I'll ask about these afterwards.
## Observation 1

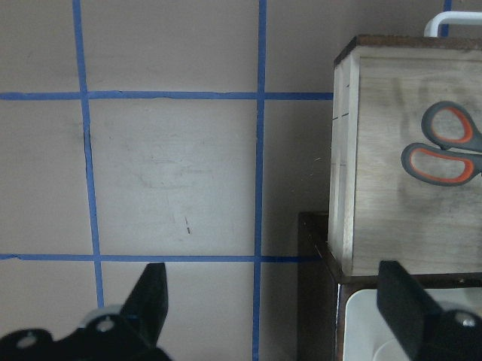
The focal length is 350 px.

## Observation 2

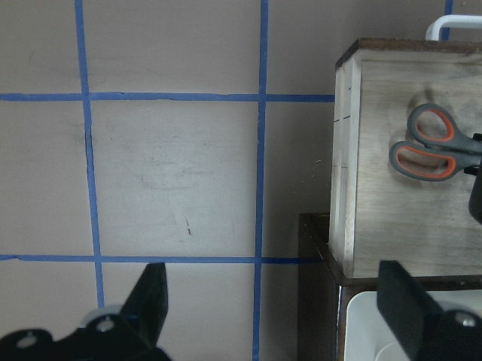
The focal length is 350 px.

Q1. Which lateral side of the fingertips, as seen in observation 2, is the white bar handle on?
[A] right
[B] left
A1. A

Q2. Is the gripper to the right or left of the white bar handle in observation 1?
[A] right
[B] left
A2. B

